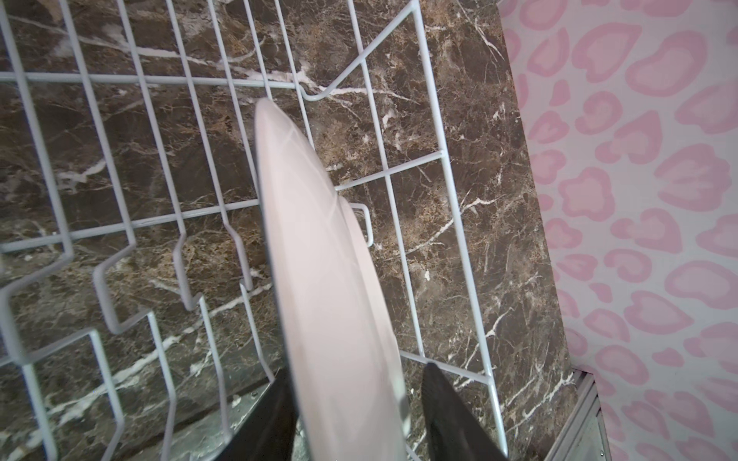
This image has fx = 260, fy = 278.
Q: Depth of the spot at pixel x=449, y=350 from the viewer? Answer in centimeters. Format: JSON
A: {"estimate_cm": 31.9}
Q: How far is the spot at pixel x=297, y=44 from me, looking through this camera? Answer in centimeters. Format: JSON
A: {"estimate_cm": 23.8}
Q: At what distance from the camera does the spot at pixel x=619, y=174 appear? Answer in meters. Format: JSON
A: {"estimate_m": 0.423}
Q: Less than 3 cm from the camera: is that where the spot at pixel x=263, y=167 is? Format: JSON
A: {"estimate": false}
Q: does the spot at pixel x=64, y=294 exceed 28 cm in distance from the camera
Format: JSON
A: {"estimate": false}
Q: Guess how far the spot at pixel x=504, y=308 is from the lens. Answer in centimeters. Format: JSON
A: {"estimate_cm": 38.7}
